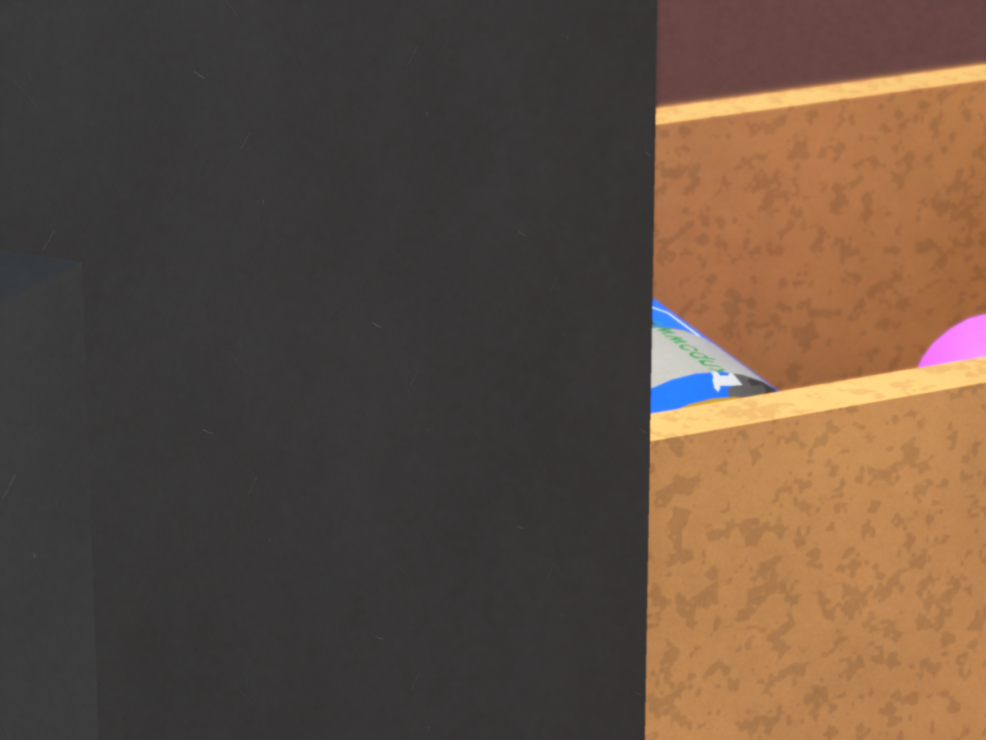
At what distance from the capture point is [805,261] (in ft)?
3.052

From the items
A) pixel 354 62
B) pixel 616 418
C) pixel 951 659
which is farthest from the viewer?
pixel 951 659

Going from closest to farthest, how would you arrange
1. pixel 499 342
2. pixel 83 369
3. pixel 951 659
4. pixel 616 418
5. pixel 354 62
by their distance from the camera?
pixel 83 369
pixel 354 62
pixel 499 342
pixel 616 418
pixel 951 659

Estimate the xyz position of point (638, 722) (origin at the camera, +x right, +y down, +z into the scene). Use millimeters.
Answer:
(27, 65, 701)

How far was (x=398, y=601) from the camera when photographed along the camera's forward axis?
1.961 ft

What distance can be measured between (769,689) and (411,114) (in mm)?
193

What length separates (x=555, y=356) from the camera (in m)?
0.640

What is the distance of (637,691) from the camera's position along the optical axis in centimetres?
69.7

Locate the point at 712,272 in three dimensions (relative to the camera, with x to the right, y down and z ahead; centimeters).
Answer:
(5.3, -2.4, 91.9)

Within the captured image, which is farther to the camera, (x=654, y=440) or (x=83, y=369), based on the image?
(x=654, y=440)

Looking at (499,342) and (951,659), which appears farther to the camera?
(951,659)

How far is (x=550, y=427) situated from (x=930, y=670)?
13.6 cm

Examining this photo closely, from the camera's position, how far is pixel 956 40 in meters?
4.656

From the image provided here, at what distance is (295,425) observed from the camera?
21.91 inches

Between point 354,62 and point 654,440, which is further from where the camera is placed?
point 654,440

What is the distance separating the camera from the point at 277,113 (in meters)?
0.537

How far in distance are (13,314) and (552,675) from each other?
24.6 centimetres

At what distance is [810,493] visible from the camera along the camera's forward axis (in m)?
0.718

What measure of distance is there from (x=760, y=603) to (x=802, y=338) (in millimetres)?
224

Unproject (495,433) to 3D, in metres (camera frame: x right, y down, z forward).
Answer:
(0.000, 0.010, 0.622)

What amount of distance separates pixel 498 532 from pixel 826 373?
0.326m

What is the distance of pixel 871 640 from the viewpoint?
2.411 ft

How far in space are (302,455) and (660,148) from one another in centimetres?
35.4
